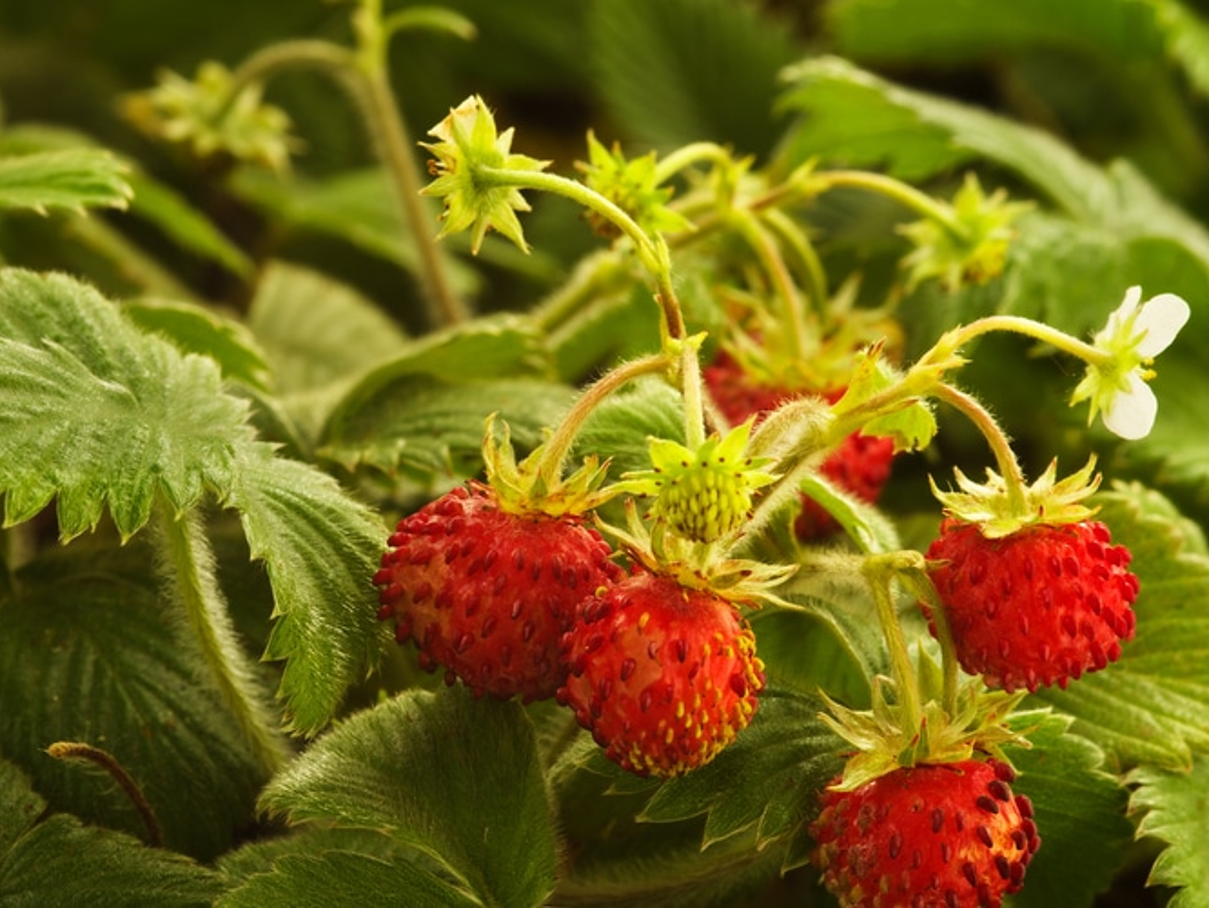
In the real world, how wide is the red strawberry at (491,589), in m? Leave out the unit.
0.012
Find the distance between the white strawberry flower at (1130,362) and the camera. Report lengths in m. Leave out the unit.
0.140
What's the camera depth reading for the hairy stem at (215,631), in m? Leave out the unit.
0.156
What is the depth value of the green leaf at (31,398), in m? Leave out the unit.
0.150
